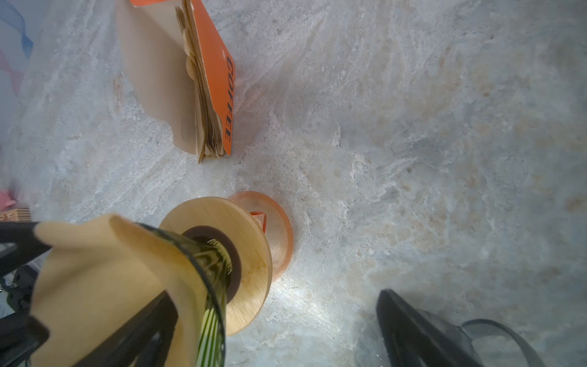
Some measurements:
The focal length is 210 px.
**Question:** How far forward, along the gripper's axis, is the orange box at (x=149, y=33) from the tips of the jaws? Round it. Tell me briefly.
**Answer:** 15 centimeters ahead.

**Question:** Should the hand be moved left or right to match up with the orange box at (x=149, y=33)? Tell me briefly.
**Answer:** Should be left.

**Question:** Homework: given the wrist camera view, must the robot's hand move up or down to point directly at the orange box at (x=149, y=33)? Tell me briefly.
**Answer:** I'd say up.

